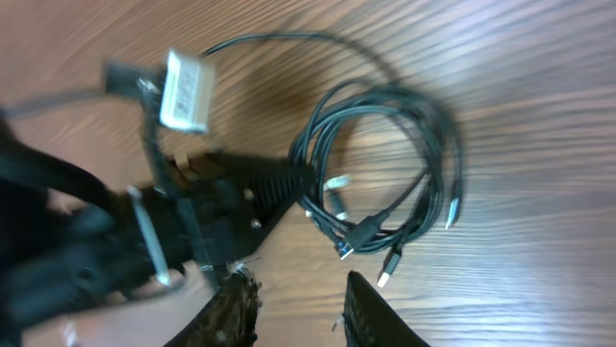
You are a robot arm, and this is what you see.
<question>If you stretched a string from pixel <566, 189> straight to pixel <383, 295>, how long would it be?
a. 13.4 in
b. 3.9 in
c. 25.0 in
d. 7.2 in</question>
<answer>d</answer>
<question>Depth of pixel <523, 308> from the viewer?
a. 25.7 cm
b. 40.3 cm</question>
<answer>a</answer>
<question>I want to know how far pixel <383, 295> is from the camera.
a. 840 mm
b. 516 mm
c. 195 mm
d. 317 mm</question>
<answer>d</answer>
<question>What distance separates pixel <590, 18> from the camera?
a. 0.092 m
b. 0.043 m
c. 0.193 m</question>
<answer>c</answer>
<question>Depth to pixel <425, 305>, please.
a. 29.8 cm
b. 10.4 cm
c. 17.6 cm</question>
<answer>a</answer>
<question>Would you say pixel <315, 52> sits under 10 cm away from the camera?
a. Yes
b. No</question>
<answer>b</answer>
